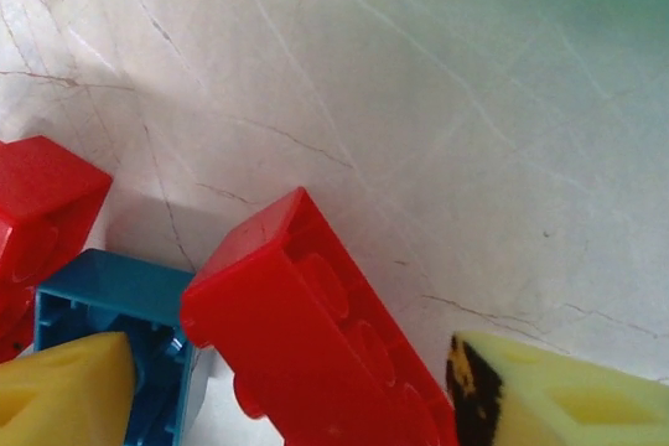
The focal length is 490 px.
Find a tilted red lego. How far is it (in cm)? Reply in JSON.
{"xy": [319, 346], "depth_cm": 7.1}
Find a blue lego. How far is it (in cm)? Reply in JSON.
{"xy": [150, 291], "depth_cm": 9.8}
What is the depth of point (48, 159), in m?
0.100
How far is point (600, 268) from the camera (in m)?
0.096
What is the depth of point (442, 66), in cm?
9.1
